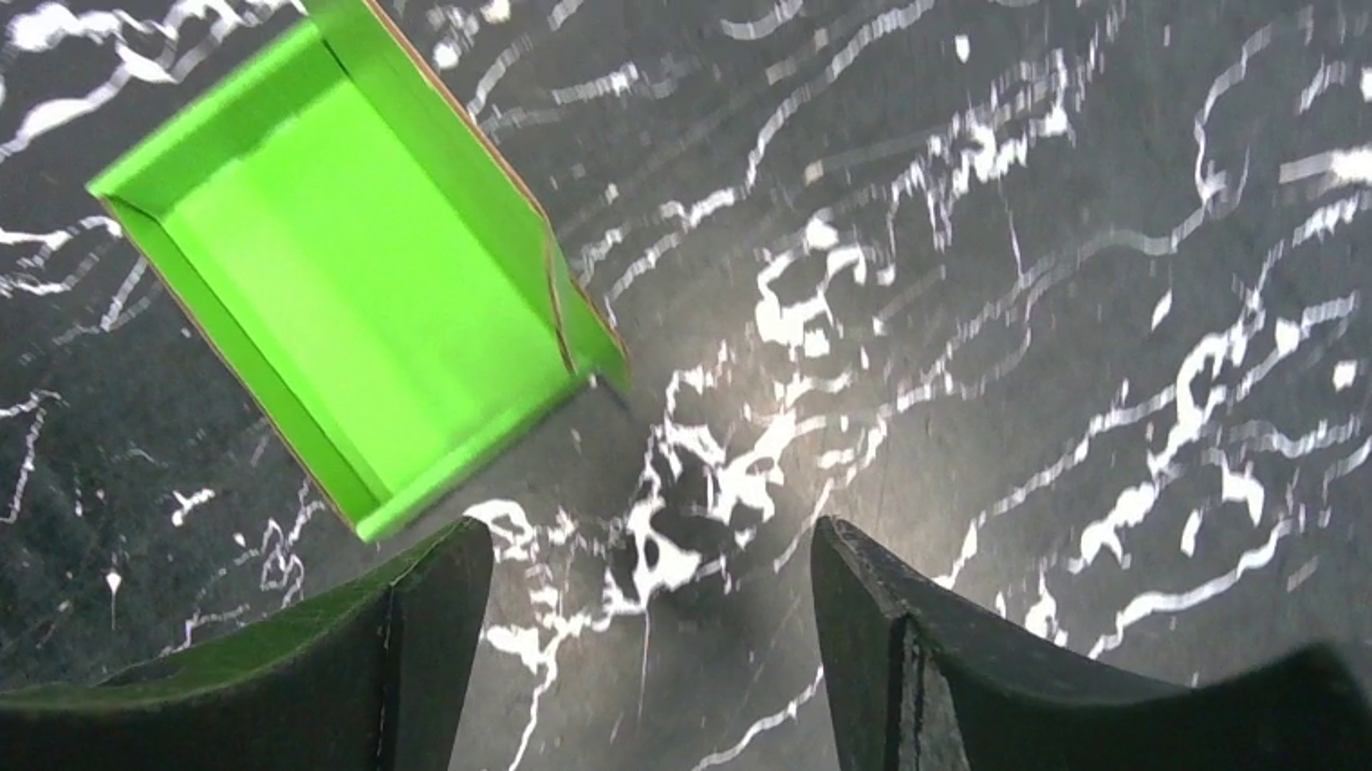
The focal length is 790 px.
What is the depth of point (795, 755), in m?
0.241
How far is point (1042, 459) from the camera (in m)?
0.241
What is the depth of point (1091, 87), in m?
0.242
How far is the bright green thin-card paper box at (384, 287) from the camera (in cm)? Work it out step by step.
True span ~ 13.0 cm
Opposite edges: (226, 81), (505, 445)
Span in the image = sqrt((505 - 226)**2 + (445 - 81)**2) = 459 px
Depth = focal length * true span / span in the image = 790 * 13.0 / 459 = 22.4 cm
